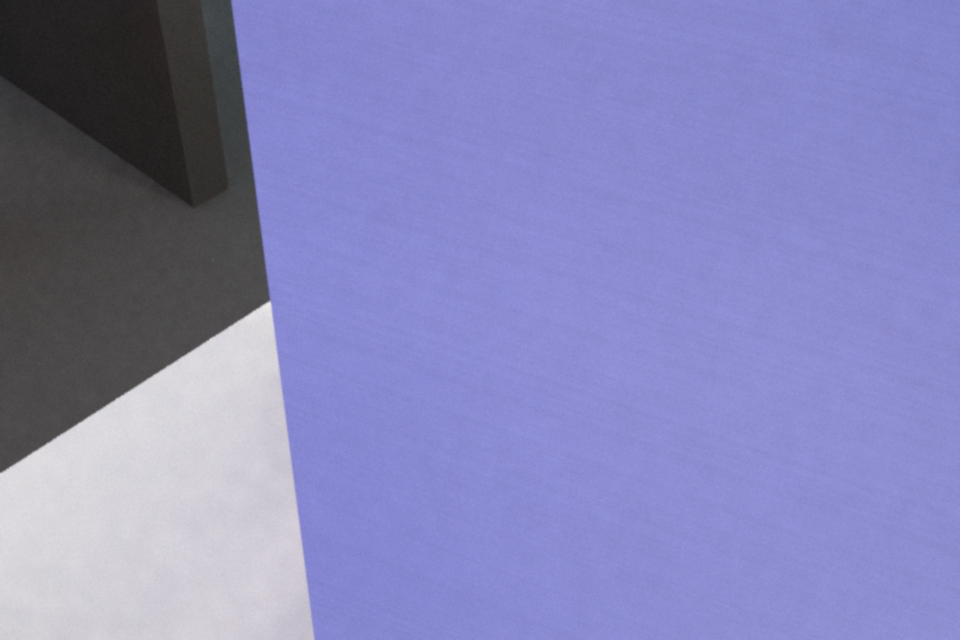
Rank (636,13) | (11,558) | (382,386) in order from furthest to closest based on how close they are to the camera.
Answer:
(11,558) → (382,386) → (636,13)

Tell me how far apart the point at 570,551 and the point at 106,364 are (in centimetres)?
143.0

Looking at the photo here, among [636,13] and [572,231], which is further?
[572,231]

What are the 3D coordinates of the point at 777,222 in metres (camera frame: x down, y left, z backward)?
(-0.018, -0.055, -0.214)

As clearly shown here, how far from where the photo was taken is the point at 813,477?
0.829 ft

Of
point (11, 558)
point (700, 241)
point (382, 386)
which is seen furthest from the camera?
point (11, 558)

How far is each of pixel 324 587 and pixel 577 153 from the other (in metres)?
0.205

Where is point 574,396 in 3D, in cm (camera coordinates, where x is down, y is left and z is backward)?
(1.8, -2.2, -26.8)

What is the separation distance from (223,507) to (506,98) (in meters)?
0.436

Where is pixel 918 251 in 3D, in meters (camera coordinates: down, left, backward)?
(-0.012, -0.078, -0.206)

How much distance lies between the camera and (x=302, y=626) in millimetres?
560

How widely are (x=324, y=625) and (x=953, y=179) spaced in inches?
10.60

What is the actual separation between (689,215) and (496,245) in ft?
0.147

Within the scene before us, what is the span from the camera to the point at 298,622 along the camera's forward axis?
561 millimetres

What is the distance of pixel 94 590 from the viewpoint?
1.872 feet

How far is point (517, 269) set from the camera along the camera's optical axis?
0.249 m

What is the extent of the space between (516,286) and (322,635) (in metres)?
0.195

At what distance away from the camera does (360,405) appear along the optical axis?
0.304m

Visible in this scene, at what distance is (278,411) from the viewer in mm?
659

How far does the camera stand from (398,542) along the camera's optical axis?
0.339m

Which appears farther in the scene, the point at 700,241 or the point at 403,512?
the point at 403,512

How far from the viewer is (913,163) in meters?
0.196

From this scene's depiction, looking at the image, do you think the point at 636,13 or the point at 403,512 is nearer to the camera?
the point at 636,13
